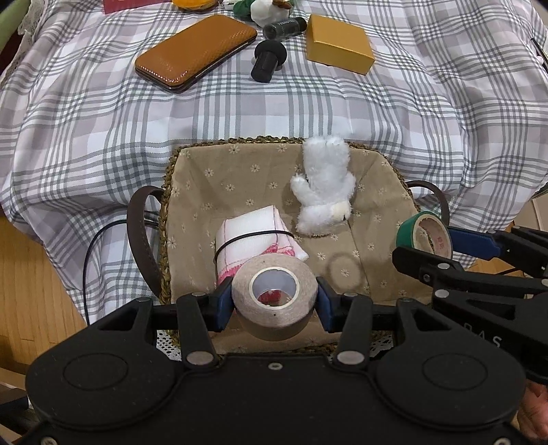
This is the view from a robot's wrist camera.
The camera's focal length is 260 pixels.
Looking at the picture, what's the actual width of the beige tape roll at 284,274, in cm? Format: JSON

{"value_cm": 4.3}

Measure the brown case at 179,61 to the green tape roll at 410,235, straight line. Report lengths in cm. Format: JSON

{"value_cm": 27.8}

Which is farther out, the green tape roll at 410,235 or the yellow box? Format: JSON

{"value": "yellow box"}

